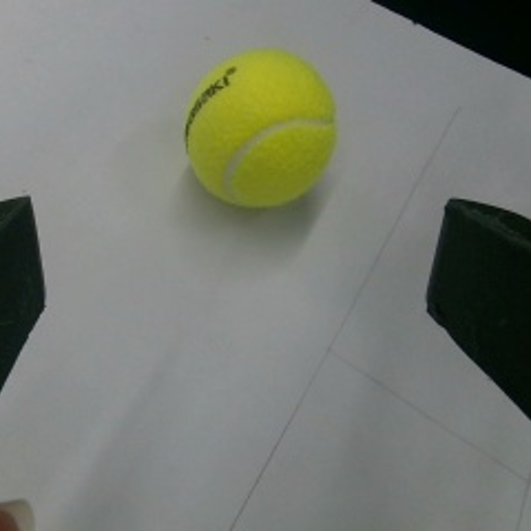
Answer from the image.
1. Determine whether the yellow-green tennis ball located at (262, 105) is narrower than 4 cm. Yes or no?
No.
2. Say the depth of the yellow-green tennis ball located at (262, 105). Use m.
0.182
